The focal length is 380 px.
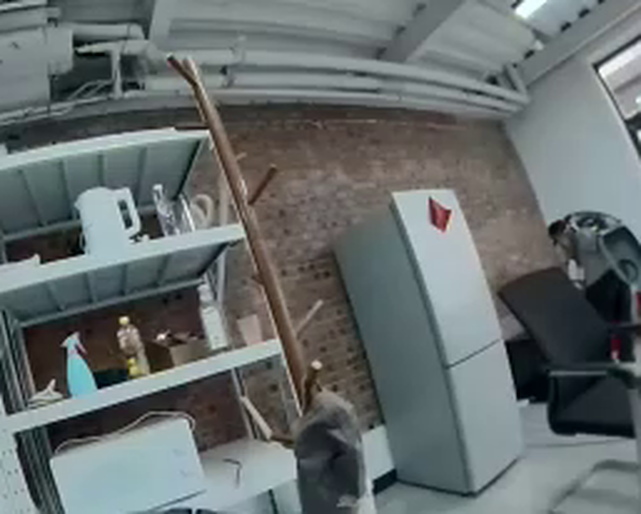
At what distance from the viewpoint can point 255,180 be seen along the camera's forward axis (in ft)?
7.43

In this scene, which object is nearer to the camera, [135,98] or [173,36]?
[135,98]

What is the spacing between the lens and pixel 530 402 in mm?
2747

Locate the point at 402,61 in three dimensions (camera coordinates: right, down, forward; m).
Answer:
(0.681, -1.491, 2.949)

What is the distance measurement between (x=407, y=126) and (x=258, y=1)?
1591 millimetres

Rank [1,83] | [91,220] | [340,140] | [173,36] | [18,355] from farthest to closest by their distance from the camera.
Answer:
[340,140] → [173,36] → [1,83] → [18,355] → [91,220]

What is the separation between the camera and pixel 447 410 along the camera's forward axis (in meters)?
1.76

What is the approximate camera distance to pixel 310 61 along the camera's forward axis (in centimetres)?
226.1

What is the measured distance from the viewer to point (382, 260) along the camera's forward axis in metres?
1.99

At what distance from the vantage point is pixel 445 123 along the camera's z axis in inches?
141.35

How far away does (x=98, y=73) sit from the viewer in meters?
1.85

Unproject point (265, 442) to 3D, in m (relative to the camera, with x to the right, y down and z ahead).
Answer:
(-0.201, 0.790, 1.484)

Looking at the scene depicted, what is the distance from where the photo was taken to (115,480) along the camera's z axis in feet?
2.80

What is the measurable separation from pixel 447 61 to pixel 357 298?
247.5 centimetres

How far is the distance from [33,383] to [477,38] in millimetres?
4033

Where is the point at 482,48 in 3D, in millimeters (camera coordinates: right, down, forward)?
(1515, -1851, 3371)

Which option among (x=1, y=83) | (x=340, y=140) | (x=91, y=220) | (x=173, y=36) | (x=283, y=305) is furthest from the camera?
(x=340, y=140)

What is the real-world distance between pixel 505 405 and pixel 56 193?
2.36m

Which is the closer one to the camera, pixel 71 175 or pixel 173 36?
pixel 71 175

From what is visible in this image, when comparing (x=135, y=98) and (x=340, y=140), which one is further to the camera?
(x=340, y=140)

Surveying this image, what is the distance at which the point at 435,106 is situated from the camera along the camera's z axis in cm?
343.9

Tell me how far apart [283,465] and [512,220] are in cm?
328.8

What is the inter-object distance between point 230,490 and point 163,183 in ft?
4.34
